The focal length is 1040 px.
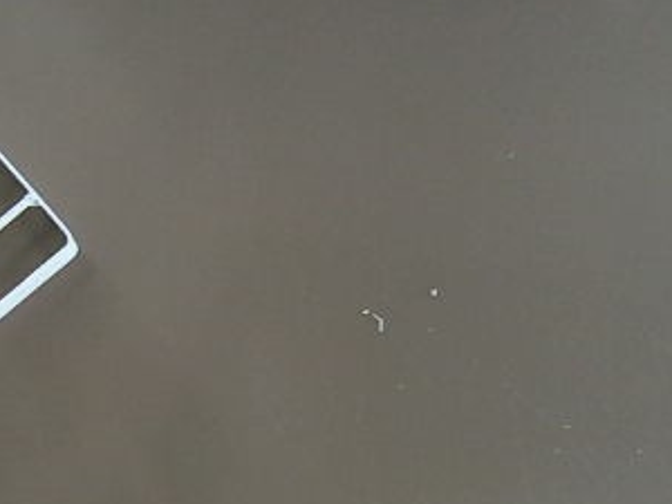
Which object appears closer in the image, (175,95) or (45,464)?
(45,464)

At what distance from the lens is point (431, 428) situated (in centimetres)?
42.5

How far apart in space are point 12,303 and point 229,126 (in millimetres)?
119

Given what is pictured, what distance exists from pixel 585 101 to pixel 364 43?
0.10 metres

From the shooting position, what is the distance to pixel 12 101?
0.44 meters

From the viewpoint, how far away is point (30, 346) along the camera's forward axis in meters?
0.42

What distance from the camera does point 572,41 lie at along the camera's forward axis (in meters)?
0.47

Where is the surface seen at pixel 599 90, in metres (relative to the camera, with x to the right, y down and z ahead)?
(0.110, -0.067, 0.467)

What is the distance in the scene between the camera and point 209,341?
0.43m

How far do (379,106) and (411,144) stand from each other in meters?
0.02

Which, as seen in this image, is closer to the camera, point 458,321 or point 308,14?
point 458,321

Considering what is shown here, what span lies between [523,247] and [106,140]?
18.1 centimetres

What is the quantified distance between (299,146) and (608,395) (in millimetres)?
163

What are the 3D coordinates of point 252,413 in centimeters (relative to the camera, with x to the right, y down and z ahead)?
(-3.4, 6.6, 42.1)

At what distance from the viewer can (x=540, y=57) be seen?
1.539 ft

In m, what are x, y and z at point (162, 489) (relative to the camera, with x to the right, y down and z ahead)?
(-0.070, 0.096, 0.410)

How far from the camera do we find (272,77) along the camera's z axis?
45.7 centimetres

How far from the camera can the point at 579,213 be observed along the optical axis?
45.3 cm

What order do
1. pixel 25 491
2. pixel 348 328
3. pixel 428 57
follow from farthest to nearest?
pixel 428 57, pixel 348 328, pixel 25 491

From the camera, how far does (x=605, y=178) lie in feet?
1.50

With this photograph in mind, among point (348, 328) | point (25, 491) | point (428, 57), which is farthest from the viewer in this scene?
point (428, 57)

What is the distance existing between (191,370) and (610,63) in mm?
221

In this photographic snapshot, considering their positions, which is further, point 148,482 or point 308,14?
point 308,14
